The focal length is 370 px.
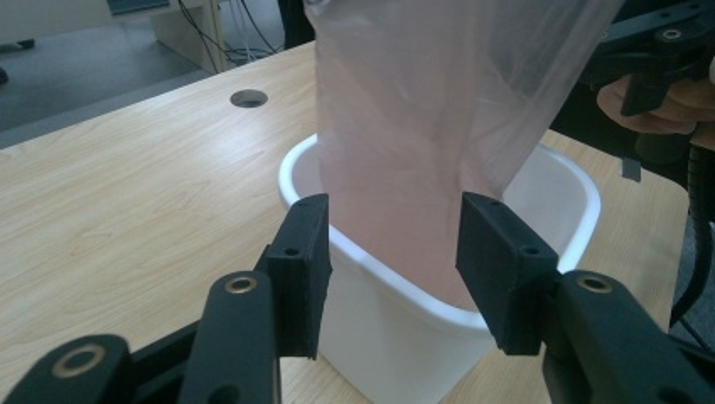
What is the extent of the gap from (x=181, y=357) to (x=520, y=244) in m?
0.068

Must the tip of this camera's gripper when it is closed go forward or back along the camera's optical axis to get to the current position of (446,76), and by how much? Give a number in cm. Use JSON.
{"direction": "forward", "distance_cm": 1.8}

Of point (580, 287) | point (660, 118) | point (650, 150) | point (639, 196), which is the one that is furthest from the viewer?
point (639, 196)

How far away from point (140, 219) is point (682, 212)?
0.571 m

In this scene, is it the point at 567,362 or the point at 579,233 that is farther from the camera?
the point at 579,233

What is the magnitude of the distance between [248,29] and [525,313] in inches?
77.21

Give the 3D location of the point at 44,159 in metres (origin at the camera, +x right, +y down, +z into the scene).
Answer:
(-0.322, -0.044, 0.374)

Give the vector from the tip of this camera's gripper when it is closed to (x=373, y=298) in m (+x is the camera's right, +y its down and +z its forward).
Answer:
(-0.003, 0.037, 0.050)

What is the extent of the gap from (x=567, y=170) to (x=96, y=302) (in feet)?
1.066

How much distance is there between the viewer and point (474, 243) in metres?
0.092

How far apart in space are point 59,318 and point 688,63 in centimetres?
38.8

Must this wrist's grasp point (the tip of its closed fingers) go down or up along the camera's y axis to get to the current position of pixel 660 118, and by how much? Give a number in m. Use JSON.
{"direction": "up", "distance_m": 0.050}

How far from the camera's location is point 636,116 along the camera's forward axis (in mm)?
195

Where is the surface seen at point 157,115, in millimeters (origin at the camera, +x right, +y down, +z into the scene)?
(-245, -106, 447)

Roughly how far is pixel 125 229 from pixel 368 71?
28.7cm

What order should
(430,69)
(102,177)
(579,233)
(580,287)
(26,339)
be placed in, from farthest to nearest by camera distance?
1. (102,177)
2. (26,339)
3. (579,233)
4. (430,69)
5. (580,287)

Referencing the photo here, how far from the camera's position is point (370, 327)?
182mm

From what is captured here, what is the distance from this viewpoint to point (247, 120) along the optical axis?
0.457m

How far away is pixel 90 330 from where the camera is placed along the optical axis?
25.5cm

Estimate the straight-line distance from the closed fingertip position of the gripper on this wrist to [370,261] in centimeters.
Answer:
2.5

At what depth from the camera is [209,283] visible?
0.953ft

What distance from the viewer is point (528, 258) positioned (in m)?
0.070

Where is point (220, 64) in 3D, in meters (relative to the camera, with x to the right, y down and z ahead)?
(-0.595, -0.597, 1.585)

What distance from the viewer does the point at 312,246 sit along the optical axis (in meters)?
0.078

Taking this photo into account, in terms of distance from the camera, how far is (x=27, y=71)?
1.543 metres

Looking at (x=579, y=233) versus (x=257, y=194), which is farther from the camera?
(x=257, y=194)

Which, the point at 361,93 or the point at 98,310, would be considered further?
the point at 98,310
